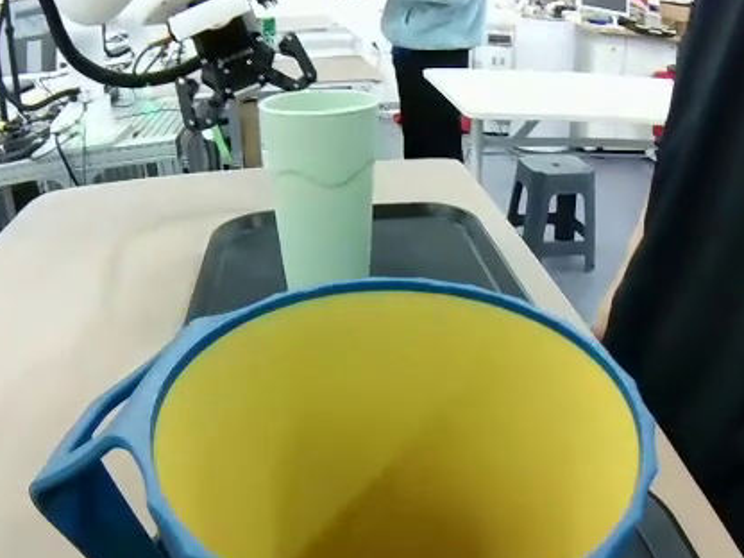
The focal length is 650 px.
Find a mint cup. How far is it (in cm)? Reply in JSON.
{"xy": [321, 133], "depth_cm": 42.4}
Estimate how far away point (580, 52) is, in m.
3.669
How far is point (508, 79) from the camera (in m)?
1.515
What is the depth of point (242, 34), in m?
0.613
